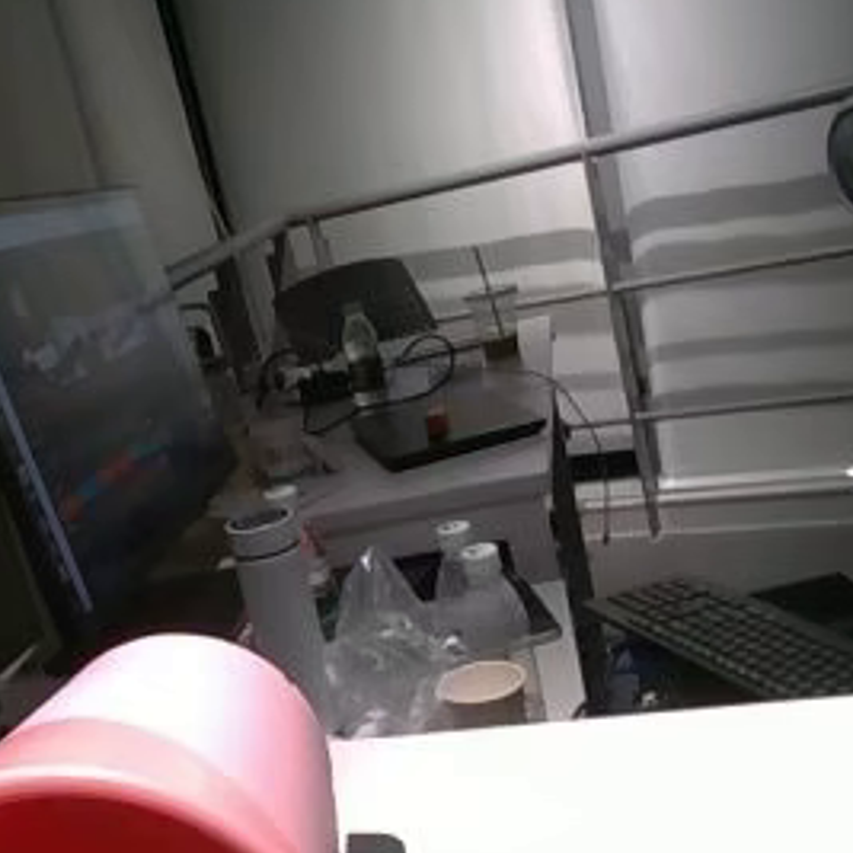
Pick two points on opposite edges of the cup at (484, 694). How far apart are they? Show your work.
Real size: about 6.9 cm
Endpoints: (439, 694), (525, 694)
Size in pixels = 525 - 439 = 86 px
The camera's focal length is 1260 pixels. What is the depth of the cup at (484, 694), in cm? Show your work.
Distance from the camera = focal length * real size / size in pixels = 1260 * 6.9 / 86 = 101.1 cm
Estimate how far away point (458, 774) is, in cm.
71.6
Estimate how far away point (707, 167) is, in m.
2.886
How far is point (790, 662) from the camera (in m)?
1.128
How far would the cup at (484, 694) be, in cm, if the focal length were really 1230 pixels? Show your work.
Distance from the camera = focal length * real size / size in pixels = 1230 * 6.9 / 86 = 98.7 cm
